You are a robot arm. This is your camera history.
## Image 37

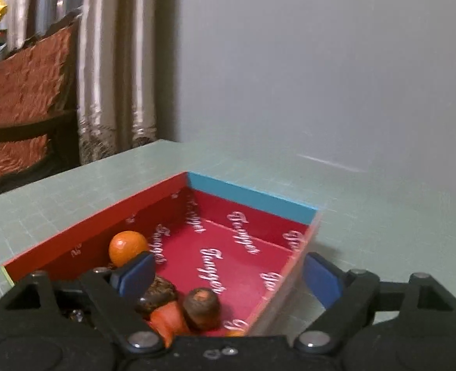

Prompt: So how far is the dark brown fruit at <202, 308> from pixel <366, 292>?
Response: It's about 0.152 m.

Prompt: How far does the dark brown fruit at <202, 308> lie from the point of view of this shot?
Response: Around 0.203 m.

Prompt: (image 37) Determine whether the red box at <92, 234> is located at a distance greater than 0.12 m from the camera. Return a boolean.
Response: true

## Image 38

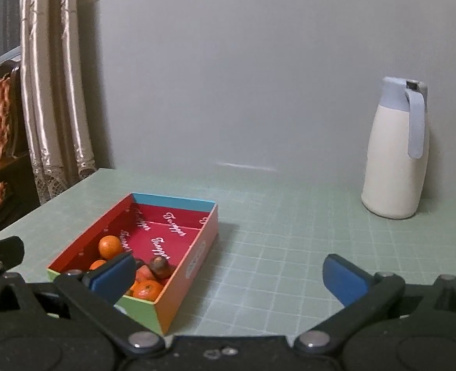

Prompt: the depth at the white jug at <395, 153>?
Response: Close to 0.461 m.

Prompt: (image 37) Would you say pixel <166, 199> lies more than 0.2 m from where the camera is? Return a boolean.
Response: true

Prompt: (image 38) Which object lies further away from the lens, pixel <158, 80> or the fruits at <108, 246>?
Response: Pixel <158, 80> is further.

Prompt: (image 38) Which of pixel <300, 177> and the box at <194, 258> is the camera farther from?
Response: The farther one is pixel <300, 177>.

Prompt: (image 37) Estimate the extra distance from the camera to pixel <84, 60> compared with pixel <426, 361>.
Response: Something like 0.581 m.

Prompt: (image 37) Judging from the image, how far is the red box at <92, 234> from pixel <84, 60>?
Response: Around 0.575 m.

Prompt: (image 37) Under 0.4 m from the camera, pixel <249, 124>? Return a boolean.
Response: false

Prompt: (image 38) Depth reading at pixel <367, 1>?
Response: The depth is 0.481 m.

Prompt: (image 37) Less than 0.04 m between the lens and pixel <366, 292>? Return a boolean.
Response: false

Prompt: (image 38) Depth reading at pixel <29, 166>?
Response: Around 0.799 m.

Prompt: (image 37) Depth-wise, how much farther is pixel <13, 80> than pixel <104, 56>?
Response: Approximately 0.511 m.

